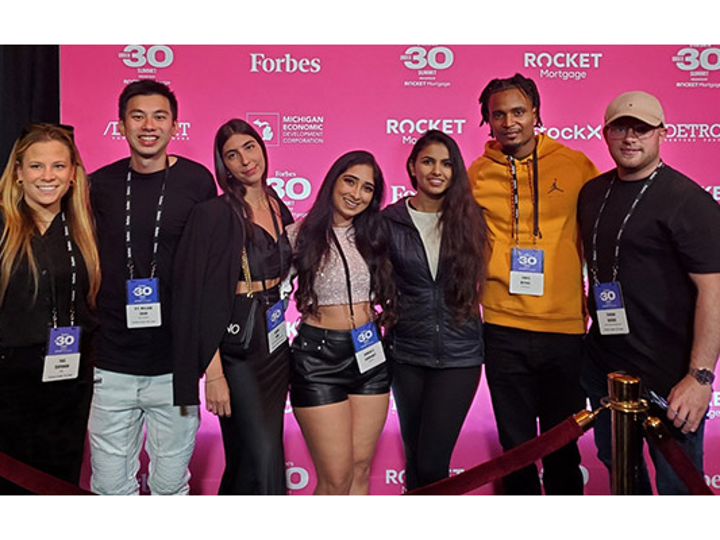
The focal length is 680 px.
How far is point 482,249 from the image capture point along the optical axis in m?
2.94

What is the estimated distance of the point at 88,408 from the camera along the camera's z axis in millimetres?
2886

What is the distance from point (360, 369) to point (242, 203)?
0.86m

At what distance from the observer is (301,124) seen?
3.16 m

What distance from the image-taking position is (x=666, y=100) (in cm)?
321

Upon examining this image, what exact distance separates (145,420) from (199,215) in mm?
973

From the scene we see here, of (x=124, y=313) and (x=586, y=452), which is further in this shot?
(x=586, y=452)

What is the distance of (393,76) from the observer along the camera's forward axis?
10.4 ft

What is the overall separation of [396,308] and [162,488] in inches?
51.1

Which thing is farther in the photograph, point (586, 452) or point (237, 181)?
point (586, 452)

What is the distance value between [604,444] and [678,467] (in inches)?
26.9

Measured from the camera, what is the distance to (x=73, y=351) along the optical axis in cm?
281

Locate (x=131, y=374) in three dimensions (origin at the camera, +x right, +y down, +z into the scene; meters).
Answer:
(-0.98, 0.45, 2.87)

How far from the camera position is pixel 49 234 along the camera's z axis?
2784mm

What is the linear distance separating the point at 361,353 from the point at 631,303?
112 centimetres

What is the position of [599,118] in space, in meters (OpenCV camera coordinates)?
(1.14, -0.72, 3.23)

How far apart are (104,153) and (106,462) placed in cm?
140

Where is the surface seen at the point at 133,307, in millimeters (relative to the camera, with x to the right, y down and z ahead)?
(-960, 157, 2838)

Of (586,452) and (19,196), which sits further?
(586,452)

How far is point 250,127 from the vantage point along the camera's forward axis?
2899 mm

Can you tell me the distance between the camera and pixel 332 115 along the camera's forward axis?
3178mm
